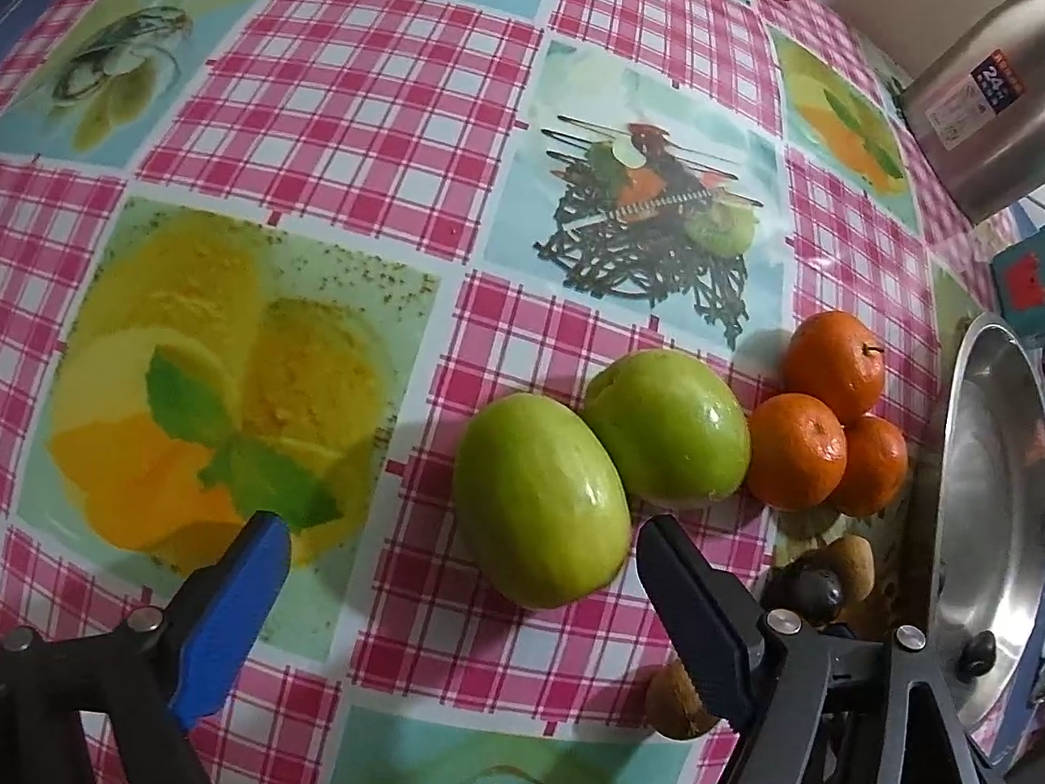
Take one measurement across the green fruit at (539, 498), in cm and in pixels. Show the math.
Real size: about 3.7 cm
Edges: (464, 534), (613, 465)
Apparent size = sqrt((613 - 464)^2 + (534 - 465)^2) = 164 px
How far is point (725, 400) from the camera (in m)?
0.12
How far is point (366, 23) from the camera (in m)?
0.17
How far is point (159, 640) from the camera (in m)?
0.06
